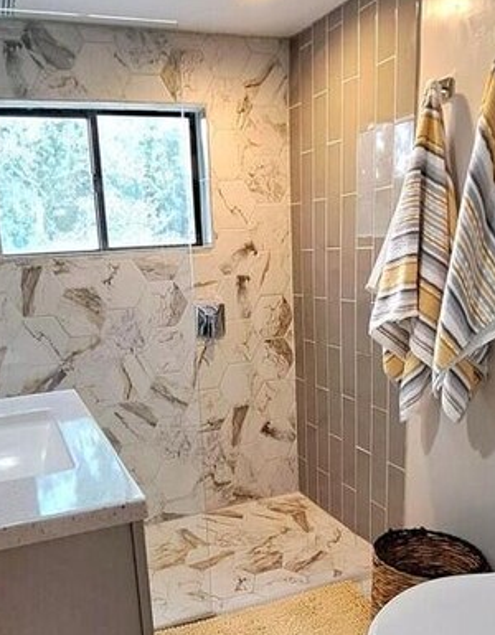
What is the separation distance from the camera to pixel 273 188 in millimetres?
2891

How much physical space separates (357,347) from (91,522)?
1835 millimetres

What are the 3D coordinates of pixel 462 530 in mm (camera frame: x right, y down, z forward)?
(739, 741, 1966)

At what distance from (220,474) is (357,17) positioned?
1980 millimetres

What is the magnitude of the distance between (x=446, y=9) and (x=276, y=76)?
98 cm

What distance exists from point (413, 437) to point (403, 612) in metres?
0.97

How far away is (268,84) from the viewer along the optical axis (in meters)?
2.84

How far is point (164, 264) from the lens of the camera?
8.59 feet

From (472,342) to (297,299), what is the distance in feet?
4.13

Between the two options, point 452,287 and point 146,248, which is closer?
point 452,287

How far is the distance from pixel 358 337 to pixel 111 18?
1.53 metres

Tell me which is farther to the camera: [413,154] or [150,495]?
[150,495]

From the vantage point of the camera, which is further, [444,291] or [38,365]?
[38,365]

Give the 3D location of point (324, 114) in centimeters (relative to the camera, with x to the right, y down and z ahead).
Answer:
(31, -80, 264)

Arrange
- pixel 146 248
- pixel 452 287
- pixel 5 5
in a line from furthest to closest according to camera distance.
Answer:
pixel 146 248, pixel 5 5, pixel 452 287

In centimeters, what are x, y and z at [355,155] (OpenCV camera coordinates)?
(41, -59, 245)

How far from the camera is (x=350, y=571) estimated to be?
2291 mm

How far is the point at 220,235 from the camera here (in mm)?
2795

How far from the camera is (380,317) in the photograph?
2.02 m

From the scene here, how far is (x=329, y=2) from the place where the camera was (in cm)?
246

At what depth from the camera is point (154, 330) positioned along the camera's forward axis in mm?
2623

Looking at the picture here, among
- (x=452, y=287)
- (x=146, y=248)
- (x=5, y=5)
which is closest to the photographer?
(x=452, y=287)

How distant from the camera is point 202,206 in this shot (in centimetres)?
278
